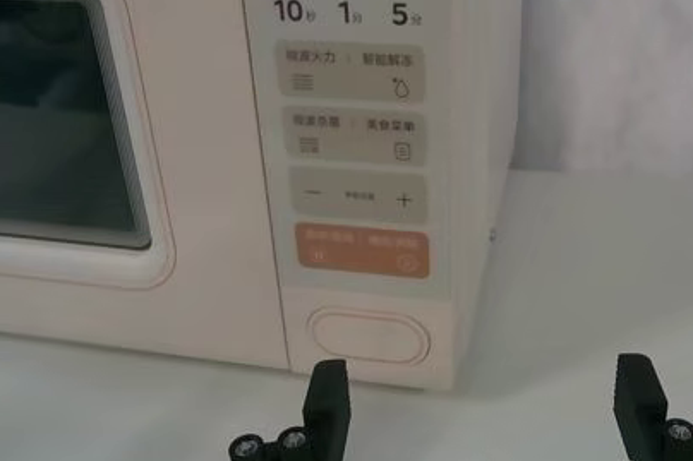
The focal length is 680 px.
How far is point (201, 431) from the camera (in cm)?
31.1
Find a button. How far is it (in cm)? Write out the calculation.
Location: (350, 333)
Endpoints: (307, 329), (429, 343)
Size in the image = sqrt((429 - 307)^2 + (343 - 329)^2) = 123 px
Actual size ≈ 5.7 cm
Depth = focal length * actual size / size in the image = 680 * 5.7 / 123 = 31.5 cm
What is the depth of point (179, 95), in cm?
27.2
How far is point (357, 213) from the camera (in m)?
0.281
